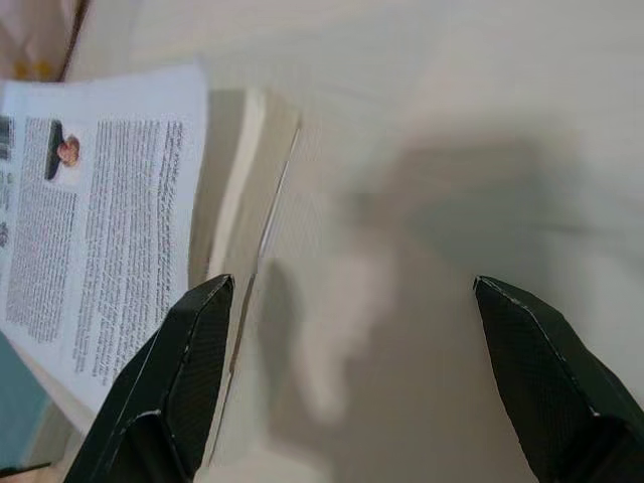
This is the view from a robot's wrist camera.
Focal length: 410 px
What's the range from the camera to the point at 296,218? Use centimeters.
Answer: roughly 13.9 cm
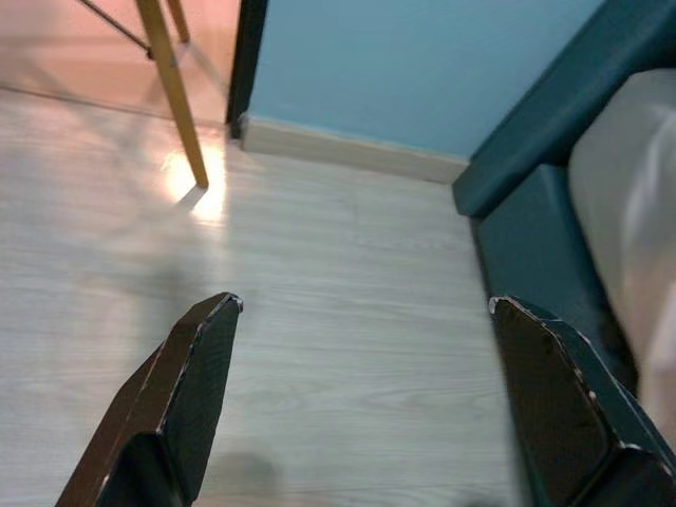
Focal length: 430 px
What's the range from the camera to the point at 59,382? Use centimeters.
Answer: roughly 55.8 cm
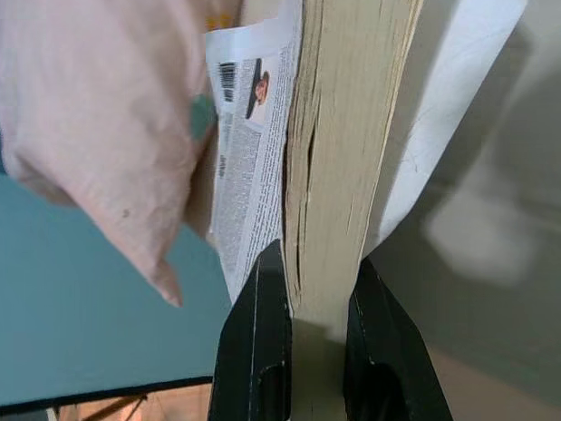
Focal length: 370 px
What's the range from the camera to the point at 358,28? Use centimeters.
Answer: roughly 6.1 cm
